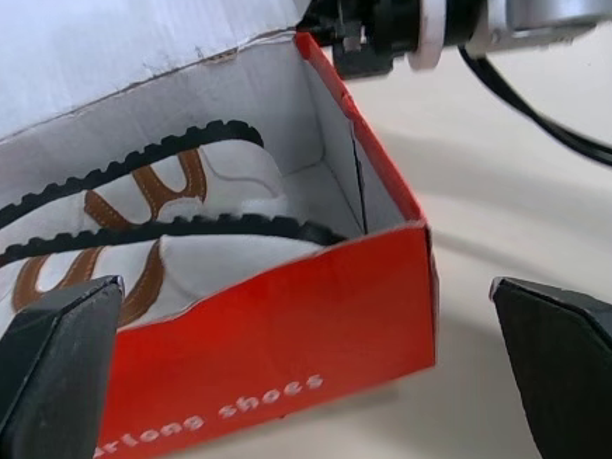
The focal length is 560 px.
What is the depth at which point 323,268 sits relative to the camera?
6.48 inches

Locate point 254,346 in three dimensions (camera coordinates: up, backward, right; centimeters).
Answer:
(-3.9, -18.2, -1.7)

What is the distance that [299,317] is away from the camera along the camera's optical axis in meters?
0.178

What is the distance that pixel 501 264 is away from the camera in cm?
30.5

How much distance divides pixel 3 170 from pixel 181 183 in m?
0.099

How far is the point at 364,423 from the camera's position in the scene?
234mm

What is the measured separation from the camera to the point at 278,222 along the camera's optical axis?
0.736 ft

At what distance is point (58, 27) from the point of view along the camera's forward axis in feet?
0.879

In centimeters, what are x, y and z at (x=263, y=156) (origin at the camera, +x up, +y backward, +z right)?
(3.5, -26.7, -2.1)

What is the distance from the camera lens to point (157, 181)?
25.1cm

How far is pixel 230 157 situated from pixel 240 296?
107 mm

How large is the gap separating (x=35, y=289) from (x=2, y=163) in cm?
9.7

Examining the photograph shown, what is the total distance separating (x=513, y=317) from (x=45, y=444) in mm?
79

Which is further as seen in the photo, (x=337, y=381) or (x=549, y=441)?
(x=337, y=381)

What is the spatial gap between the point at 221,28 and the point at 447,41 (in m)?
0.106

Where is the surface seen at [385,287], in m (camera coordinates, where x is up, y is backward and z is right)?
(-0.019, -0.178, 0.025)

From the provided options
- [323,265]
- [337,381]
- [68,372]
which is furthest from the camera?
[337,381]

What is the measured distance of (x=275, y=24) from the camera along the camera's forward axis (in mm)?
272

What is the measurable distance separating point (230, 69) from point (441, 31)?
10.0 centimetres

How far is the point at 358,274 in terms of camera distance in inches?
6.71

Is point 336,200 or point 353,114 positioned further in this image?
point 336,200

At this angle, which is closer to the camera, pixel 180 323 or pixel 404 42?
pixel 180 323

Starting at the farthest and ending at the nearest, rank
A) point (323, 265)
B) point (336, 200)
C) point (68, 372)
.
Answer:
point (336, 200), point (323, 265), point (68, 372)
